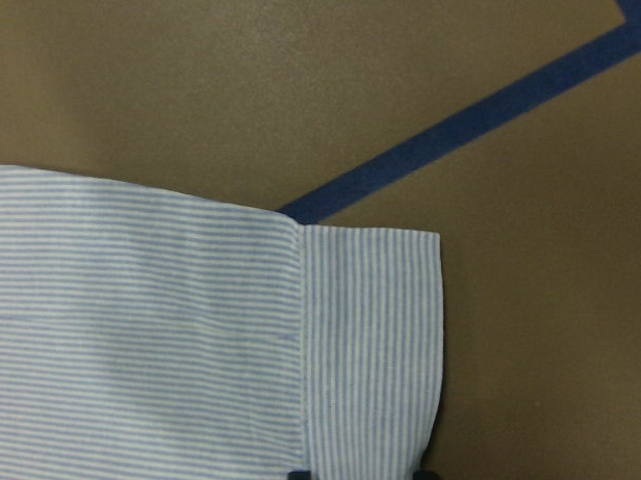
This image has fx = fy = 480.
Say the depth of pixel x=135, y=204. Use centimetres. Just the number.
16.3
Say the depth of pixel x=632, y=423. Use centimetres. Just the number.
14.6
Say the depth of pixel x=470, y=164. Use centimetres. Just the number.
15.1
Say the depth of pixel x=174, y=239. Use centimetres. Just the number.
16.1
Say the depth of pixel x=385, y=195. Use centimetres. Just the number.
15.4
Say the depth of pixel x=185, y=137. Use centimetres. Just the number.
16.3
